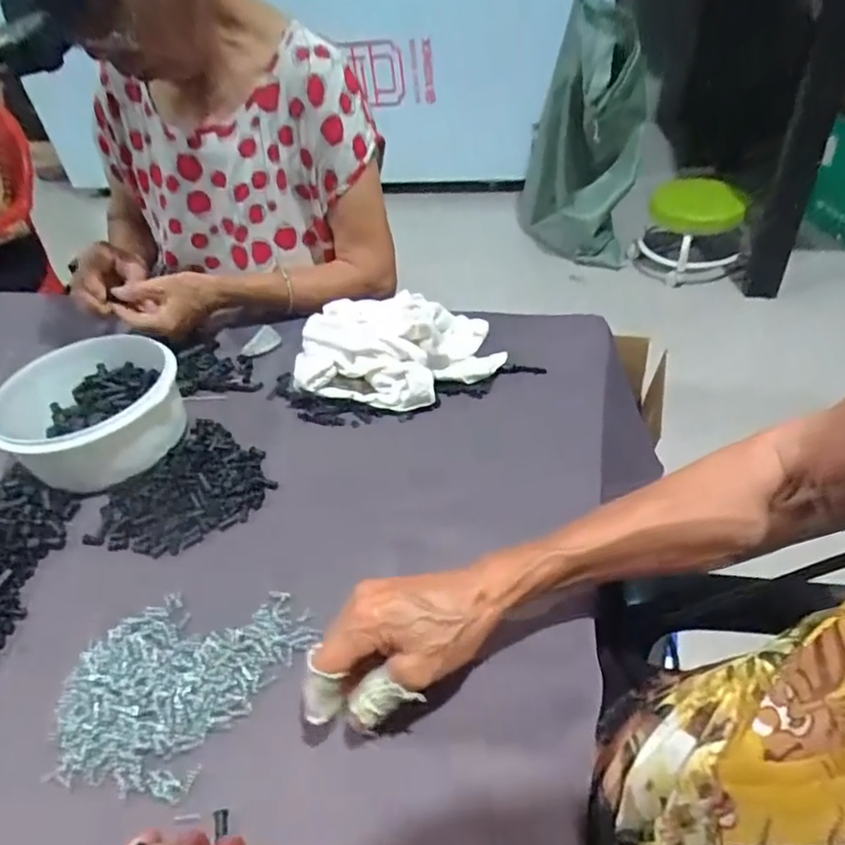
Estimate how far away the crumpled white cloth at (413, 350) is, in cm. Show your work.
Endpoints: (305, 321), (505, 364)
True span ≈ 21.2 cm
Apparent span = sqrt((505 - 305)^2 + (364 - 321)^2) = 205 px
Focal length ≈ 600 px
Distance from the camera = focal length * true span / apparent span = 600 * 21.2 / 205 = 62.0 cm
